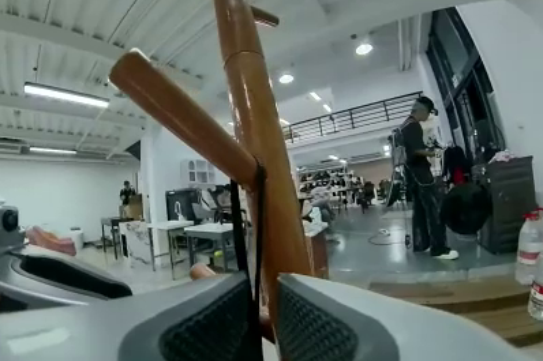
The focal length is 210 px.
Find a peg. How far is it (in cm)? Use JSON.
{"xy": [186, 119], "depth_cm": 8.4}
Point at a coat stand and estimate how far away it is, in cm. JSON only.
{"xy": [247, 91], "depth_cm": 12.9}
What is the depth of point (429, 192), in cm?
167.6
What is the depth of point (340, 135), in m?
5.82
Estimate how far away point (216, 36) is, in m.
1.98
